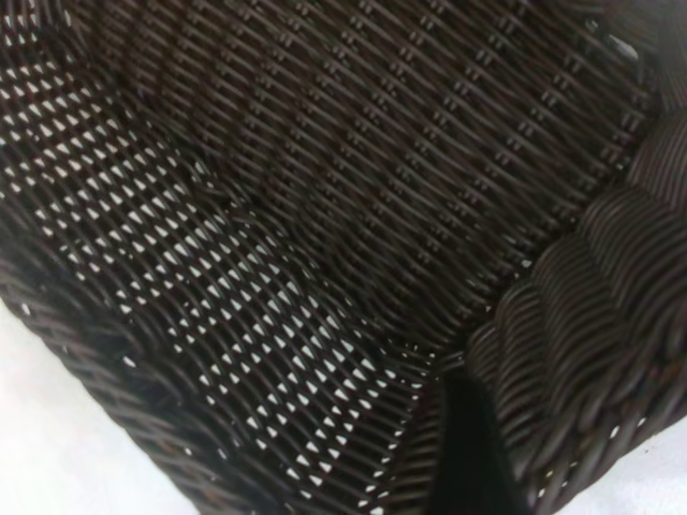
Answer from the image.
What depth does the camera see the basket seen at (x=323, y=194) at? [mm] It's roughly 267 mm from the lens.
